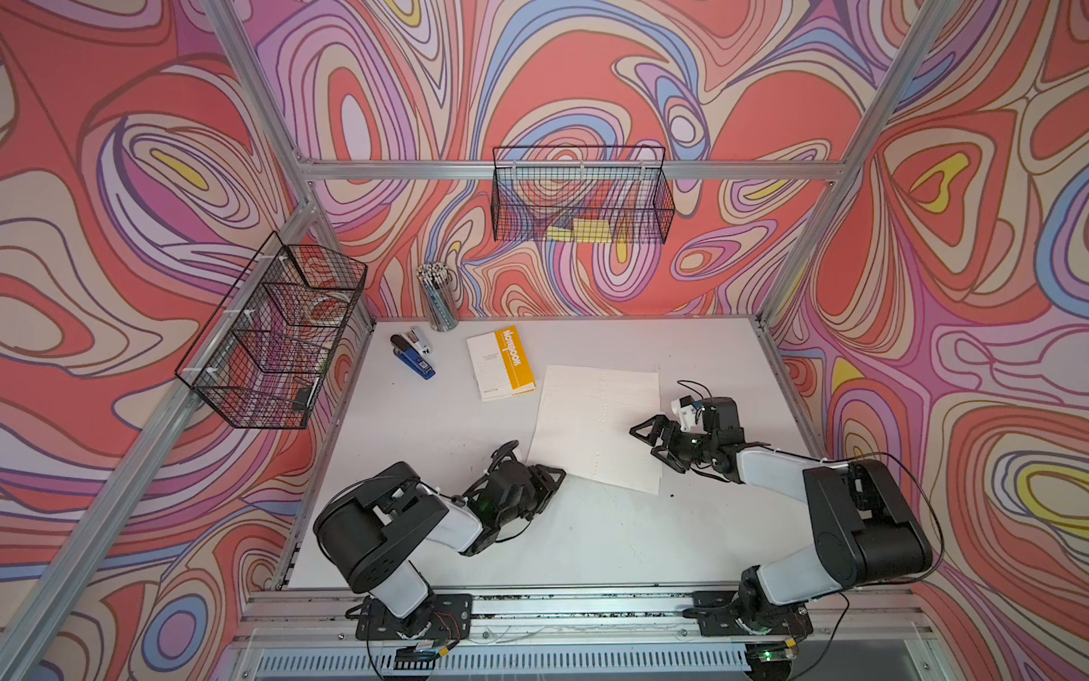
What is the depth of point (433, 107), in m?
0.835
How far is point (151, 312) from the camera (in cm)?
57.6
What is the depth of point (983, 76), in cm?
63.9
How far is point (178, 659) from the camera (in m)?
0.622
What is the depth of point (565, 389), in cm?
106.1
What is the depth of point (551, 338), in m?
1.207
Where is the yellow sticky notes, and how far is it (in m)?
(580, 231), 0.837 m
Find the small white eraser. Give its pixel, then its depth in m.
(413, 332), 1.156 m
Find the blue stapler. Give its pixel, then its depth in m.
(400, 347), 1.086 m
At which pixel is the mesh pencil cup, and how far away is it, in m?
(434, 277), 1.067 m
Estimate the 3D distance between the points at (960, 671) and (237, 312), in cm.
135.3
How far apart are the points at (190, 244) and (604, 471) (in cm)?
84.8
